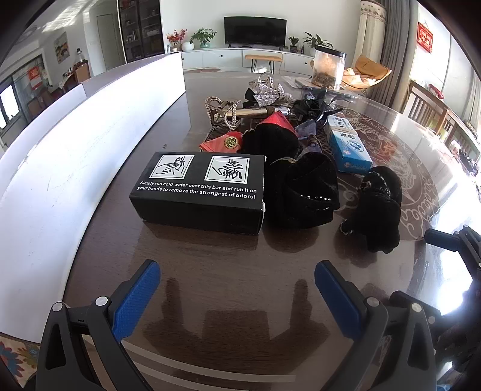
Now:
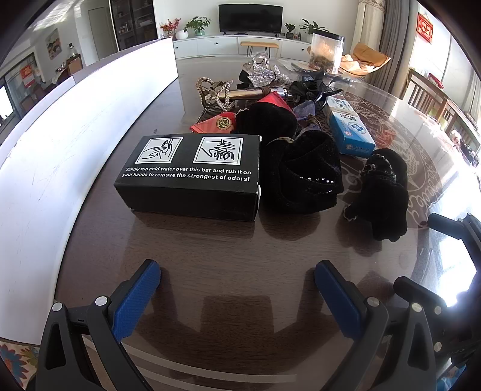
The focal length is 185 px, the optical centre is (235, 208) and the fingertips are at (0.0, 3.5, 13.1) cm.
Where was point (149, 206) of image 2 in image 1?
[160, 218]
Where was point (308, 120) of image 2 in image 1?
[309, 139]
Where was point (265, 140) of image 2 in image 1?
[269, 160]
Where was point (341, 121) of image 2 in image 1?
[340, 140]
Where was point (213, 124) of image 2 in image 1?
[221, 143]
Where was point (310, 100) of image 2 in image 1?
[312, 120]
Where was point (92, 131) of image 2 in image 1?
[105, 143]
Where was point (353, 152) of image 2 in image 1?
[351, 170]
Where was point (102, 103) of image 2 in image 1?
[115, 116]
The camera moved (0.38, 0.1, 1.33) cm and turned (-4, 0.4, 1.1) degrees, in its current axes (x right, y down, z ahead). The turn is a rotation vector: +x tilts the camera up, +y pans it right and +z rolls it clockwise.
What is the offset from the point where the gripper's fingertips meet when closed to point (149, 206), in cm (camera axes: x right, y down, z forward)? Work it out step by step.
In image 1: (160, 218)
Lens distortion: too large to triangulate
Depth by eye ~ 13.2 cm
Right of the camera ~ -6.6 cm
Down from the camera ~ -0.2 cm
Offset = (right, down, depth) - fingertips = (-6.6, -0.2, 13.2) - (0.0, 3.5, 13.1) = (-6.6, -3.7, 0.1) cm
Would the fingertips close on that exact spot? no
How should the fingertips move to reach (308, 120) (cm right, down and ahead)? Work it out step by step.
In image 1: (309, 139)
Lens distortion: too large to triangulate
Depth by eye ~ 16.5 cm
Right of the camera ~ 7.5 cm
Down from the camera ~ -9.2 cm
Offset = (right, down, depth) - fingertips = (7.5, -9.2, 16.5) - (0.0, 3.5, 13.1) = (7.5, -12.7, 3.4) cm
Would the fingertips close on that exact spot? no
